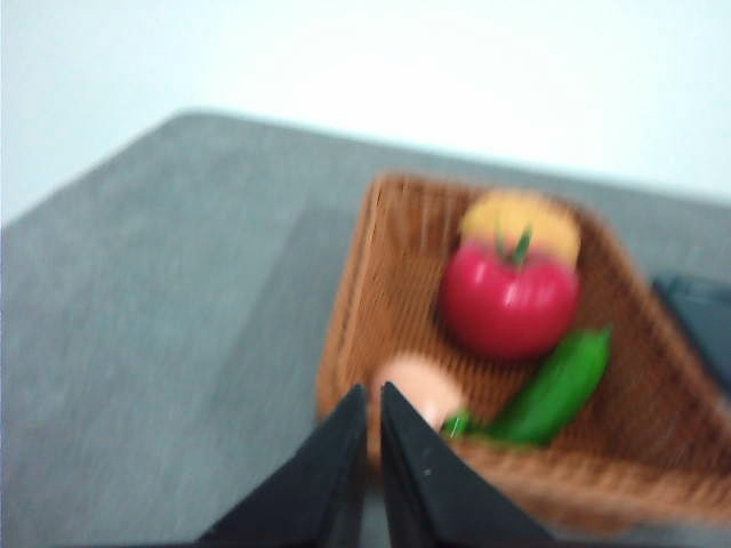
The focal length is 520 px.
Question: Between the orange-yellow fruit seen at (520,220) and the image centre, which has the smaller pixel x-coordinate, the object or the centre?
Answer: the centre

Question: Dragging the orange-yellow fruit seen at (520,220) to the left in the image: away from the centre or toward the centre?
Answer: toward the centre

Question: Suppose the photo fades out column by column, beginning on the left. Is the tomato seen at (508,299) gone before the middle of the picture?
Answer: no

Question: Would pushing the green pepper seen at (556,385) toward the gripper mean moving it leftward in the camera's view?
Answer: yes

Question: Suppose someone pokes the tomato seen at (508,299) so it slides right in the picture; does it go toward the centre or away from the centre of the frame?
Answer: away from the centre

